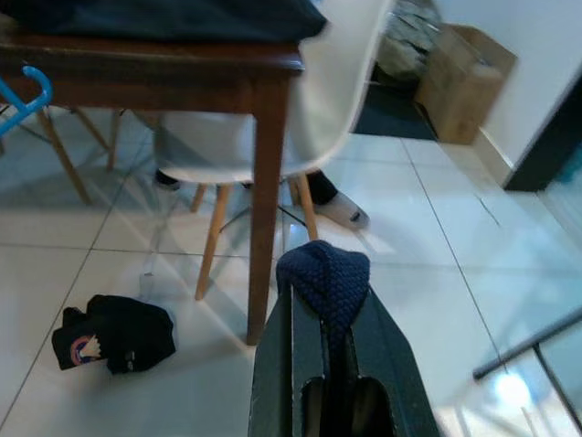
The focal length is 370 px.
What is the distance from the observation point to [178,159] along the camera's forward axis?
30.88 inches

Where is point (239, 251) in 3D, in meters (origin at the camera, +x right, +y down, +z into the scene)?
(-0.155, 0.098, 1.101)

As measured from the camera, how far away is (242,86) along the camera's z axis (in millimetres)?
485

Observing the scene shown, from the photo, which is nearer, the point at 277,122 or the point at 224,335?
the point at 277,122

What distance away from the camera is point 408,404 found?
0.068 metres

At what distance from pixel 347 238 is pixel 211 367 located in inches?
22.19

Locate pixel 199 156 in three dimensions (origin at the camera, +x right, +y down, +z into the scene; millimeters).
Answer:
(-198, -132, 792)

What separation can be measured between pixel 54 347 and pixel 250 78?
794 mm

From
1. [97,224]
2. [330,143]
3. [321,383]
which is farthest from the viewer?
[97,224]

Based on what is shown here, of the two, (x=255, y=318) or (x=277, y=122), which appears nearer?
(x=277, y=122)

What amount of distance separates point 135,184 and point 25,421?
2.368ft

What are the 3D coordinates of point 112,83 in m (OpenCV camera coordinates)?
(-0.225, -0.170, 0.462)

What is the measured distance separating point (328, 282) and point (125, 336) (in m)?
0.925

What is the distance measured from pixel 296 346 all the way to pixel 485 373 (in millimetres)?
1008

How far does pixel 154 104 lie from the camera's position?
19.21 inches

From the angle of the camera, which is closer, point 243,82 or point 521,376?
point 243,82

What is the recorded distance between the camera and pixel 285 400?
0.067m

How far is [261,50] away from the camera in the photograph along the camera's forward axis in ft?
1.561

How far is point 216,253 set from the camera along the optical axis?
3.564 feet

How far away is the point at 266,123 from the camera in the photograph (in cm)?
52.2

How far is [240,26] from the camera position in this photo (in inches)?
18.38

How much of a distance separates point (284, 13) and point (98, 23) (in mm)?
227

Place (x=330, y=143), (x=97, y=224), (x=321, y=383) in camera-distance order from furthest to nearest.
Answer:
1. (x=97, y=224)
2. (x=330, y=143)
3. (x=321, y=383)
